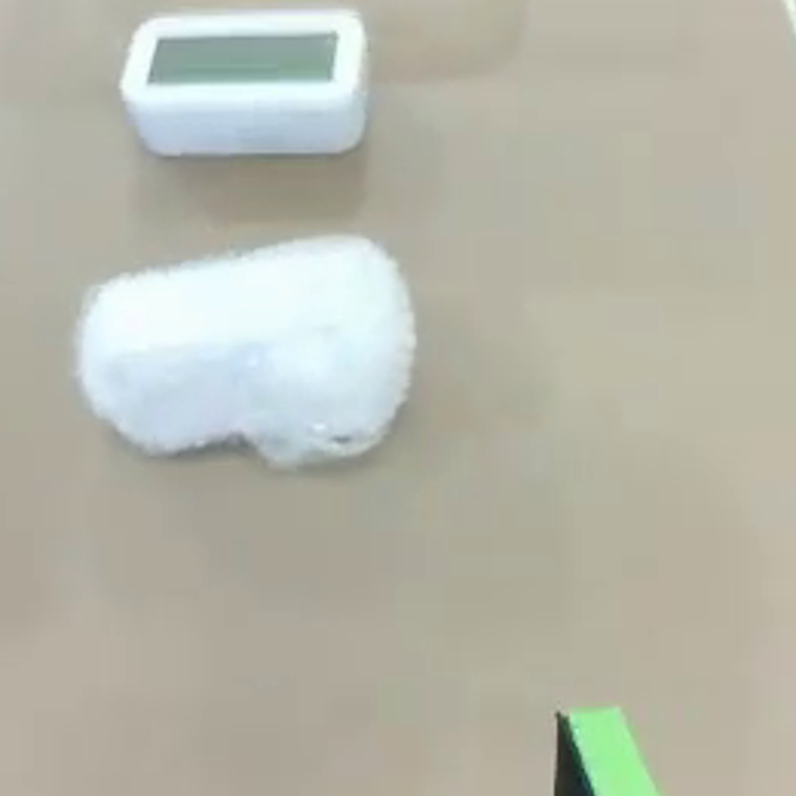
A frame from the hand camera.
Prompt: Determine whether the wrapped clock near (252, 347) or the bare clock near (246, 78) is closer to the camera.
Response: The wrapped clock.

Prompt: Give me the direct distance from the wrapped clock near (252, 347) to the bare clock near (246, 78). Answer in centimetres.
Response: About 19.5 centimetres.

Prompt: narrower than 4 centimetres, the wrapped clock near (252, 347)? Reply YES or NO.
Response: NO.

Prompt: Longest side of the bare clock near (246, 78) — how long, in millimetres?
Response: About 138 millimetres.

